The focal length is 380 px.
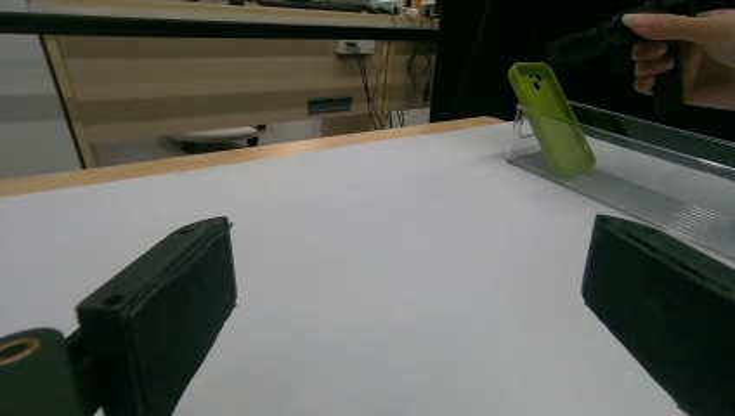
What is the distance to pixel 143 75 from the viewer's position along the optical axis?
120.3 centimetres

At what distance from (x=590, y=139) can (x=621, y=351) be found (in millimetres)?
250

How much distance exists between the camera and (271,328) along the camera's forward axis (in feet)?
0.71

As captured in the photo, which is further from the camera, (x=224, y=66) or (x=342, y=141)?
(x=224, y=66)

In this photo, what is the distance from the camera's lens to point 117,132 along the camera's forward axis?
1246mm

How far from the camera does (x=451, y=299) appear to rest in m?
0.25

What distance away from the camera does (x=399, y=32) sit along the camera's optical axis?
1.27m

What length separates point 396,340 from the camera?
8.45 inches

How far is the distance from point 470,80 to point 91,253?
54.76 inches

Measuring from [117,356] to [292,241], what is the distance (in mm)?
239

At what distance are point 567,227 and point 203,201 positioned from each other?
1.090 feet

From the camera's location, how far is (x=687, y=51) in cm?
38.6

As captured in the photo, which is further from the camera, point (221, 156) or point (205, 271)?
point (221, 156)

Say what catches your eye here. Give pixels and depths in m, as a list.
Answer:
- tray [640, 196]: 0.374 m
- case [550, 118]: 0.421 m

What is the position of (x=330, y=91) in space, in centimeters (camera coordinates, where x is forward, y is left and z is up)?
(158.8, 16.0, 49.5)

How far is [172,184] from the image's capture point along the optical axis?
0.36 m

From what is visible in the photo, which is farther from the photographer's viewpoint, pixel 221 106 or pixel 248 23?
pixel 221 106

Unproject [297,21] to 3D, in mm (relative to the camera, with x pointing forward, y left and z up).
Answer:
(1346, 255, 670)
